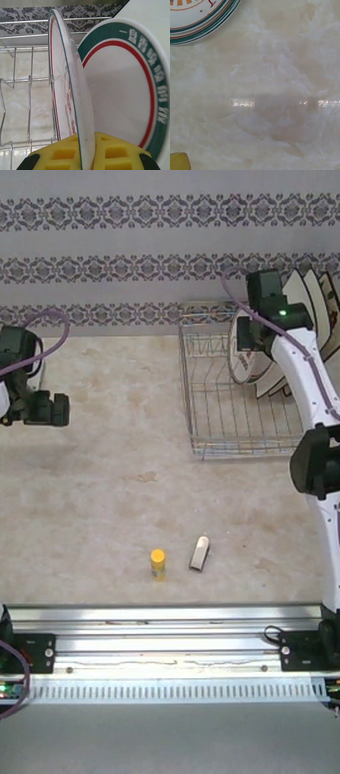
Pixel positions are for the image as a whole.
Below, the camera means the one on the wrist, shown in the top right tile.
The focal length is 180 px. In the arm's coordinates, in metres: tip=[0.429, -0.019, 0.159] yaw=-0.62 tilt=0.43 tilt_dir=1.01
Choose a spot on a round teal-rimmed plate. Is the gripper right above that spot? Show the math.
Round teal-rimmed plate: at (180, 9)
Going straight down, the gripper lands at: (281, 120)
Gap right in the picture ≈ -0.125 m
Gap up in the picture ≈ 0.138 m
Picture right, in the arm's axes = (cos(yaw), sin(yaw)) = (cos(-0.62), sin(-0.62)) = (0.814, -0.581)
Picture up, in the arm's axes = (-sin(yaw), cos(yaw)) = (0.581, 0.814)
Move = gap right * picture right + gap up * picture up = -0.125 * (0.814, -0.581) + 0.138 * (0.581, 0.814) = (-0.022, 0.185) m
Goal = tip + move = (0.429, -0.019) + (-0.022, 0.185) = (0.407, 0.166) m
Length of the move = sqrt((-0.022)^2 + 0.185^2) = 0.186 m
Lined up (within 0.02 m)? 0.186 >= 0.02, so no
